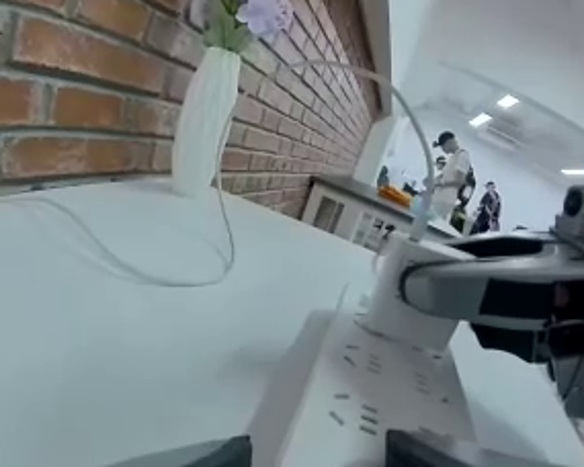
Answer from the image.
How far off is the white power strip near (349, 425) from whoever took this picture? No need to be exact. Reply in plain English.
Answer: Measured from the camera, the white power strip near (349, 425) is 10 cm away.
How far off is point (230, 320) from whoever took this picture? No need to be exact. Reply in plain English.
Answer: Measured from the camera, point (230, 320) is 21 cm away.
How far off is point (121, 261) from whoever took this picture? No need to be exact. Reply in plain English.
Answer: Measured from the camera, point (121, 261) is 24 cm away.
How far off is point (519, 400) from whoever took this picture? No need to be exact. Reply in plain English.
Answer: Measured from the camera, point (519, 400) is 20 cm away.
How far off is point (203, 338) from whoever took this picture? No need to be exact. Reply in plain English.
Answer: Measured from the camera, point (203, 338) is 18 cm away.
